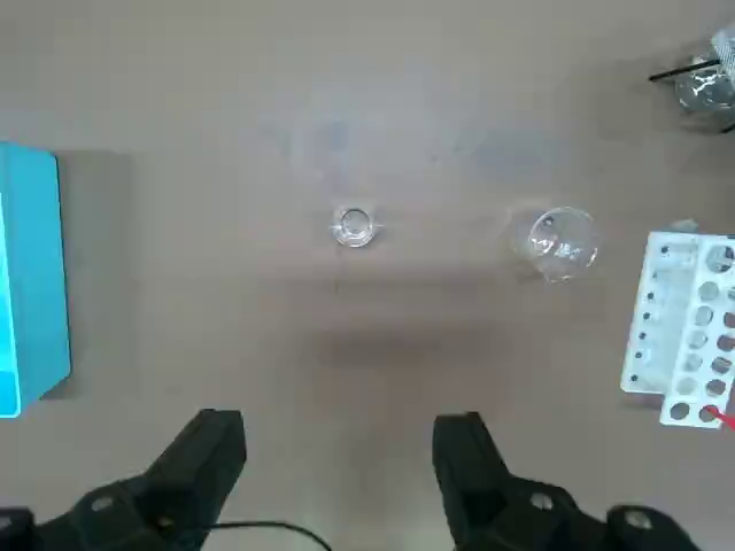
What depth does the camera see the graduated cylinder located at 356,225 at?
Its depth is about 57.1 cm.
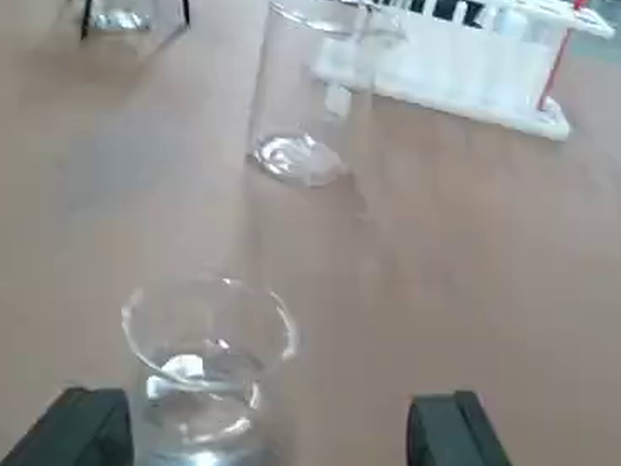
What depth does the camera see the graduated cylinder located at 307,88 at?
Its depth is about 36.1 cm.
